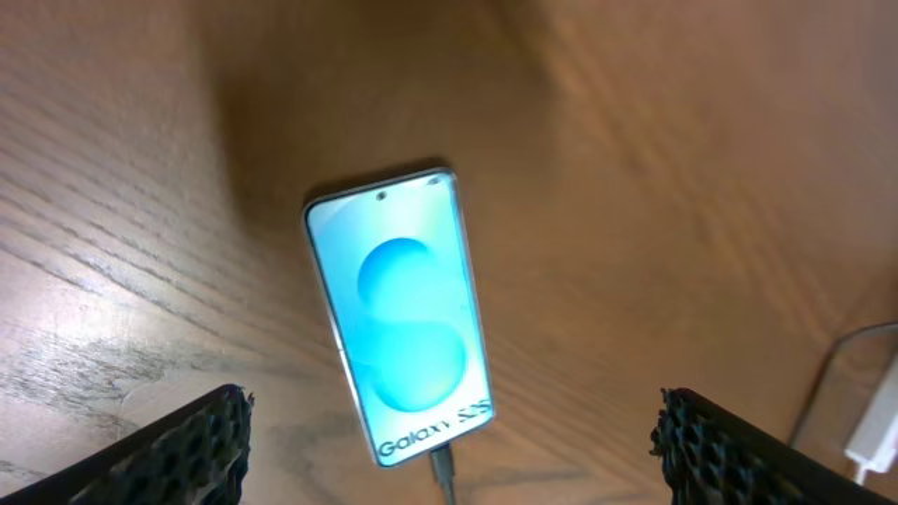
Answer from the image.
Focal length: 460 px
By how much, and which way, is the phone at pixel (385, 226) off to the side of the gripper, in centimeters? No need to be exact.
3 cm to the left or so.
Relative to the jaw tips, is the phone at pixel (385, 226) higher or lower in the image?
The phone at pixel (385, 226) is higher in the image.
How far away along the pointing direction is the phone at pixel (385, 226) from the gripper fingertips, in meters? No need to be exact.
0.12 m.
